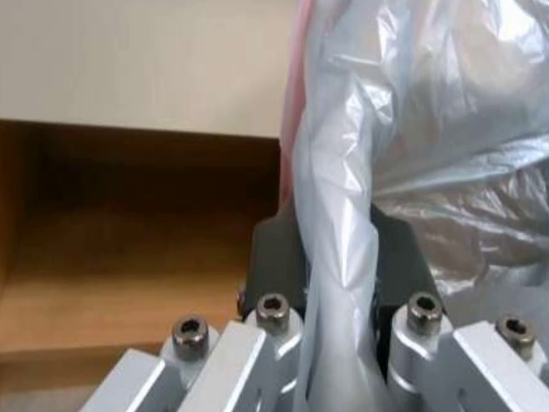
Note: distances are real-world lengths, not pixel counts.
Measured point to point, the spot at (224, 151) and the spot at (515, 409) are 0.670 meters apart.
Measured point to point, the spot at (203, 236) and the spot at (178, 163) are 0.145 meters apart.
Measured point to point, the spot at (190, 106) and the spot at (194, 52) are 0.036 meters apart.
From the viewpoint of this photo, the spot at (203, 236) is 0.601 meters away.
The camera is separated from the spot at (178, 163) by 0.701 meters.
